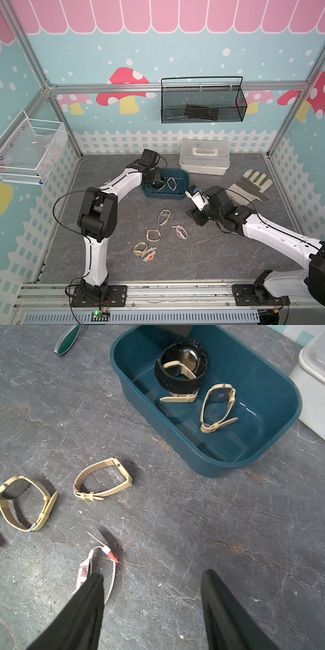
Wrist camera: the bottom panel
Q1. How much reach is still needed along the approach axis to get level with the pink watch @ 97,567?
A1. Approximately 0.094 m.

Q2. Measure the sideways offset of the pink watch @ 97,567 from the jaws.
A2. Left by 0.068 m.

